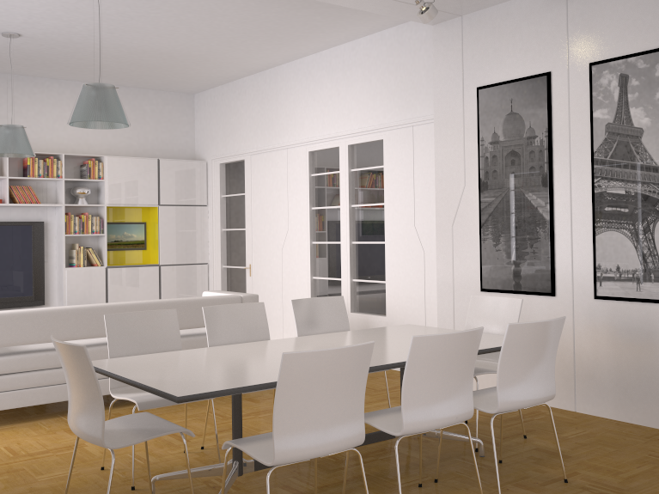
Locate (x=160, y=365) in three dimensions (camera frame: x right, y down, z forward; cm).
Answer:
(-89, 62, 405)

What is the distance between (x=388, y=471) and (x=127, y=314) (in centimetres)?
187

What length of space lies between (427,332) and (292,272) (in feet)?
14.1

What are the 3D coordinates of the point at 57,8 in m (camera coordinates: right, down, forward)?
(-2.48, -2.18, 6.98)

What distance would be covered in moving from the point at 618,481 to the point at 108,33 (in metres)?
6.36

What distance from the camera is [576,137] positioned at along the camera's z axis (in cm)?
575

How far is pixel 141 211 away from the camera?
10.7m

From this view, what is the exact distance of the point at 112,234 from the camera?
34.4 feet

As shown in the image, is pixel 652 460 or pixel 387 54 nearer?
pixel 652 460

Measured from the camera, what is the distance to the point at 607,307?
18.3 feet

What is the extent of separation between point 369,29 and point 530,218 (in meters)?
2.88

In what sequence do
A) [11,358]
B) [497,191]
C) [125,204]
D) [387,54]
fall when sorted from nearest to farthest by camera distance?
[11,358], [497,191], [387,54], [125,204]

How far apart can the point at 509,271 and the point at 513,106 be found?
1.38 m

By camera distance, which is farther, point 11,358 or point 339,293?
point 339,293

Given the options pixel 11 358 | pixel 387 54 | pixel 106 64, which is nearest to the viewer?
pixel 11 358

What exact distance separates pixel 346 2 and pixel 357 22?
1279 mm

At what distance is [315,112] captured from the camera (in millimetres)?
8813

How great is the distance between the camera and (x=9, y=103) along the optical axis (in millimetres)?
9787

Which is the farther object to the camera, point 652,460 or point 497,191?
point 497,191

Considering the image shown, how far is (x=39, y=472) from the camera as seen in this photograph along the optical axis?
183 inches

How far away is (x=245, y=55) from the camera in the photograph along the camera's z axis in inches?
349

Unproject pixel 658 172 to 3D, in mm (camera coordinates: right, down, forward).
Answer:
(2287, -519, 5203)

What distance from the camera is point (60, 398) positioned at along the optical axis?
6062 millimetres
